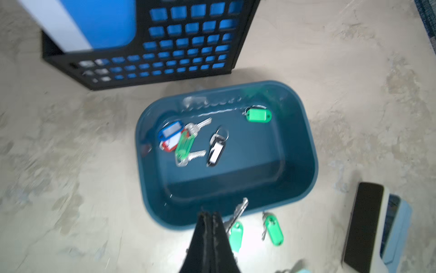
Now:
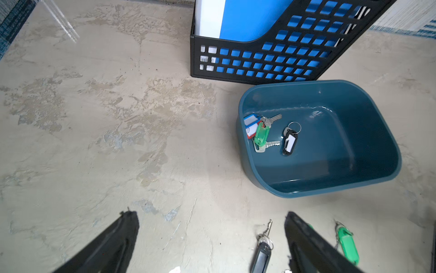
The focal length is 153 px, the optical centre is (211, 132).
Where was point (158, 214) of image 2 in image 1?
[86, 256]
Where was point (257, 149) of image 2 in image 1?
[179, 163]
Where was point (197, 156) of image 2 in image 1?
[116, 186]
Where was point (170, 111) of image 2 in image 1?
[75, 143]
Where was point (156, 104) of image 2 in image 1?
[56, 139]
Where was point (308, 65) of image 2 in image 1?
[217, 50]
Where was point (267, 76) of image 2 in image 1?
[179, 71]
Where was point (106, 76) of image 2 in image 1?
out of view
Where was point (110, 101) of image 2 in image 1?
[0, 150]
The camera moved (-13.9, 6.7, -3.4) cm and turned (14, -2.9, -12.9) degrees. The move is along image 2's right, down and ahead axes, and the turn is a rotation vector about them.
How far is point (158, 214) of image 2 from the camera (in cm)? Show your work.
In image 1: (86, 256)
Lens distortion: small, but non-square pixels can throw off triangulation
Depth ≈ 23.1 cm
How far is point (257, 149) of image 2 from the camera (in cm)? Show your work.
In image 1: (179, 163)
Lens distortion: small
With the camera's turn undone = (179, 163) rotated by (-14, 2.9, 12.9) degrees = (174, 196)
Shift in x = 174 − 257 = -83 px
Pixels from centre = 174 − 211 = -37 px
Depth = (focal length × move right − pixels from centre × move ahead) / shift = (153 × (-13.9) − (-37) × (-3.4)) / (-83) = (-2126.7 − 125.8) / (-83) = -2252.5 / (-83) = 27.1 cm
